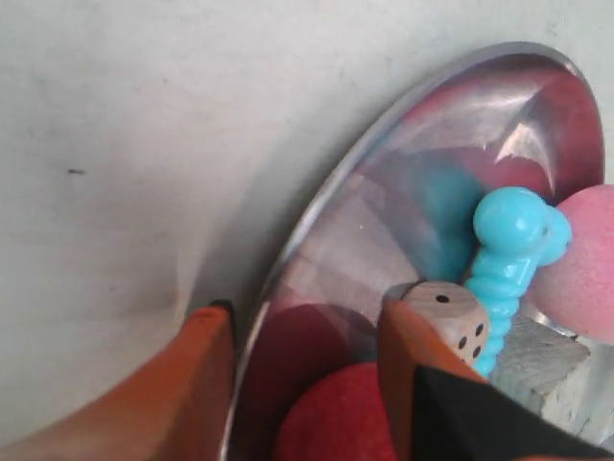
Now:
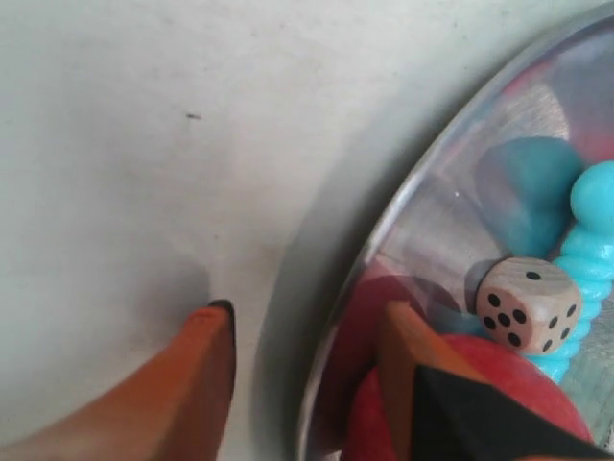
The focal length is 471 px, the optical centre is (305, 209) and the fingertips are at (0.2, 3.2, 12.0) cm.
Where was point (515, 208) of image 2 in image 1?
[423, 235]
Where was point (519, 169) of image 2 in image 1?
[425, 193]
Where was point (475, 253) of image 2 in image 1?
[389, 278]
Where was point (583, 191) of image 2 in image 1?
[485, 215]
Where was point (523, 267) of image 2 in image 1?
[433, 291]
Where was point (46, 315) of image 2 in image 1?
out of view
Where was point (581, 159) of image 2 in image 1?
[482, 185]
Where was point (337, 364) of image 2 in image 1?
[257, 403]
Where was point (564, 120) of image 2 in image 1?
[461, 150]
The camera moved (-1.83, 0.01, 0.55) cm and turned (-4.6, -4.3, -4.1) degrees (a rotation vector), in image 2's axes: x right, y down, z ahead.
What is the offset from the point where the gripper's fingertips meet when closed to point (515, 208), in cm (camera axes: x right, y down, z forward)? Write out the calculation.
In image 1: (423, 235)
Lens distortion: small
Corrected for the turn = (423, 235) rotated by (4.6, 4.3, 4.1) degrees = (460, 207)
Parallax in x = 460 - 515 = -55 px
Pixels from centre = 460 - 305 = 155 px
Depth = (focal length * move right - pixels from centre * move ahead) / parallax = (471 * (-1.83) - 155 * 0.55) / (-55) = (-861.93 - 85.25) / (-55) = -947.18 / (-55) = 17.2 cm
Right of the camera = (x - centre x) * depth / focal length = (515 - 305) * 17.2 / 471 = 7.7 cm
Down from the camera = (y - centre y) * depth / focal length = (208 - 209) * 17.2 / 471 = 0.0 cm
Offset = (right, down, depth) - fingertips = (7.7, 0.0, 17.2) - (0.2, 3.2, 12.0) = (7.5, -3.2, 5.2) cm
Is that point where the fingertips would close? no
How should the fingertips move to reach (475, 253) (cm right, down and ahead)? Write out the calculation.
In image 1: (389, 278)
Lens distortion: small
Corrected for the turn = (389, 278) rotated by (4.6, 4.3, 4.1) degrees = (421, 248)
Parallax in x = 421 - 475 = -54 px
Pixels from centre = 421 - 305 = 116 px
Depth = (focal length * move right - pixels from centre * move ahead) / parallax = (471 * (-1.83) - 116 * 0.55) / (-54) = (-861.93 - 63.8) / (-54) = -925.73 / (-54) = 17.1 cm
Right of the camera = (x - centre x) * depth / focal length = (475 - 305) * 17.1 / 471 = 6.2 cm
Down from the camera = (y - centre y) * depth / focal length = (253 - 209) * 17.1 / 471 = 1.6 cm
Offset = (right, down, depth) - fingertips = (6.2, 1.6, 17.1) - (0.2, 3.2, 12.0) = (6.0, -1.6, 5.1) cm
Is that point where the fingertips would close? no
